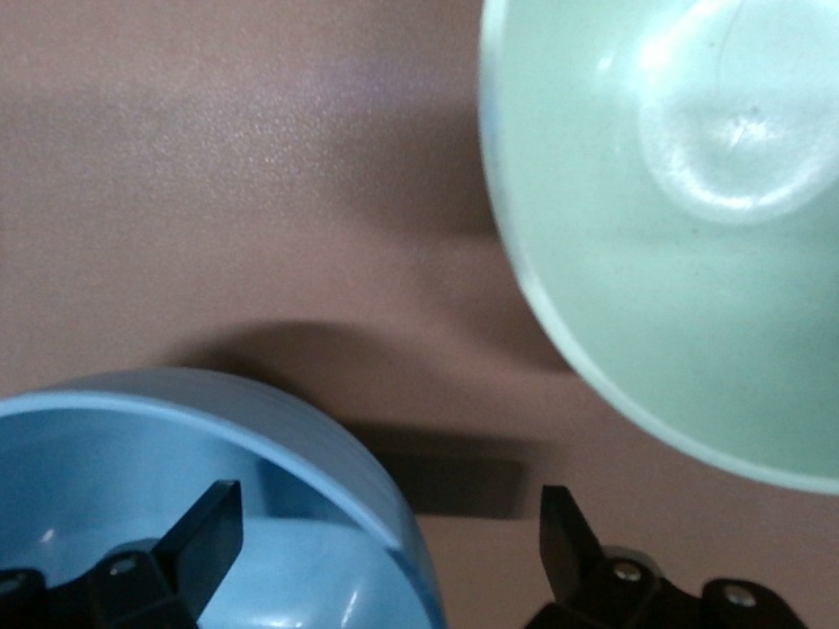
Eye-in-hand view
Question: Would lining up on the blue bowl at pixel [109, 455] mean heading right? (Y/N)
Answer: N

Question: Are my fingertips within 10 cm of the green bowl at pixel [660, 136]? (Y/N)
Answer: N

